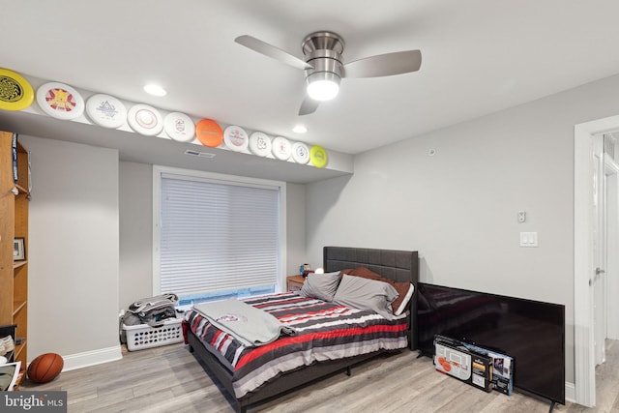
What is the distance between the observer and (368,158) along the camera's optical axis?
4371 millimetres

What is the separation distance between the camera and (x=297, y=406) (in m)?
2.36

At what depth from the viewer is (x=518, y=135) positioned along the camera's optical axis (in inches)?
112

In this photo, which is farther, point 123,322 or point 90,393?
point 123,322

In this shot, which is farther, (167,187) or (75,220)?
(167,187)

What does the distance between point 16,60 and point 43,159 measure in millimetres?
1135

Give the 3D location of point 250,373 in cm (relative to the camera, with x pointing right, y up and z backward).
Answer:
(-44, -125, -221)

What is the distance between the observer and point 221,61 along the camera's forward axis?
83.3 inches

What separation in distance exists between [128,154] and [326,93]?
272 centimetres

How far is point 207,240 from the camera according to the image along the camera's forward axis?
4508 millimetres

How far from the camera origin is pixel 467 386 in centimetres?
267

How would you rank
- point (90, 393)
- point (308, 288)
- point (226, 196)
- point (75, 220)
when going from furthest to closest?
1. point (226, 196)
2. point (308, 288)
3. point (75, 220)
4. point (90, 393)

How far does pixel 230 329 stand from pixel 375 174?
2.80 metres

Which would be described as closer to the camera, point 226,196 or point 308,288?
point 308,288

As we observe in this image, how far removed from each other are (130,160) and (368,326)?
3503 millimetres

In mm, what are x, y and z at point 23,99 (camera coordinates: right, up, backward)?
(-2162, 812, -2234)

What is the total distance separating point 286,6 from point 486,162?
2.53 meters

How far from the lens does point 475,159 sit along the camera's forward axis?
3.16 meters

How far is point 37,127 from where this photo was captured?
8.46 feet

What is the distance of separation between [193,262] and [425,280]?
3201 mm

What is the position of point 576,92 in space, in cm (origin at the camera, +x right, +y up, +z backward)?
(228, 97, -252)

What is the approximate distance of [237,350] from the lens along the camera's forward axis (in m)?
2.29

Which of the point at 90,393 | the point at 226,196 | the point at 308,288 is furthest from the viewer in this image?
the point at 226,196
